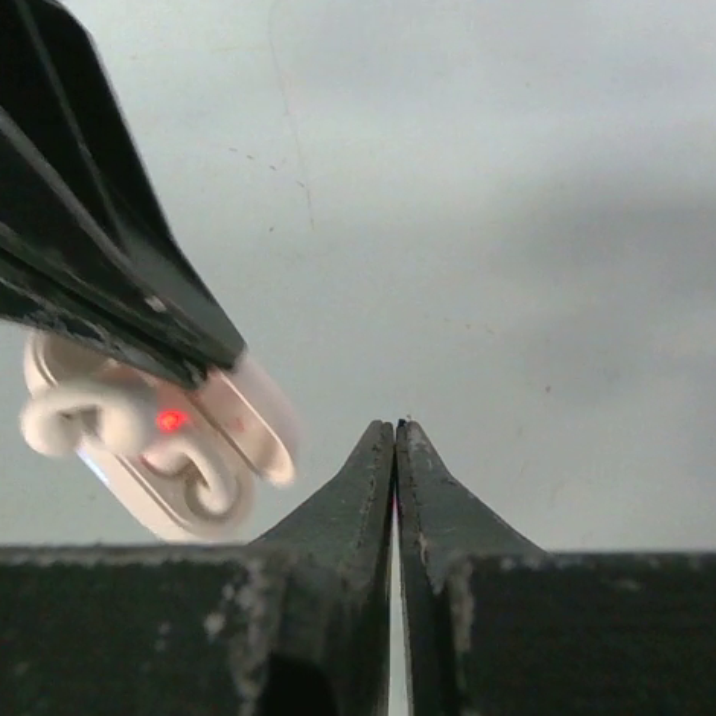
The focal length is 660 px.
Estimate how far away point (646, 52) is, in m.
0.497
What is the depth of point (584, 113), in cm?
47.8
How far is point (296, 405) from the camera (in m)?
0.407
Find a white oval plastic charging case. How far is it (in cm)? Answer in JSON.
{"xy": [183, 485], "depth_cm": 15.2}
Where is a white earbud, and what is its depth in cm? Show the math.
Pixel: (98, 410)
Edges: (22, 416), (154, 416)
Size in the image = 154 - 22 = 132 px
Actual size ≈ 2.7 cm
Distance = focal length × actual size / size in the image = 660 × 2.7 / 132 = 13.5 cm
